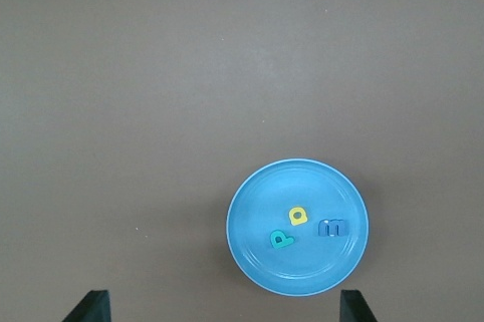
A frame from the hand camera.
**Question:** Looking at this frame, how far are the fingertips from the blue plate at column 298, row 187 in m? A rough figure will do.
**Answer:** 0.40 m

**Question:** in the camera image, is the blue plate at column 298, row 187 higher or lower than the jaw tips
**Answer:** higher

